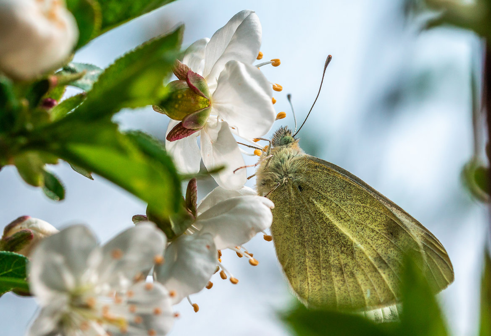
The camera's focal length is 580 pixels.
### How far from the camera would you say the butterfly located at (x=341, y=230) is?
approx. 7.4 centimeters

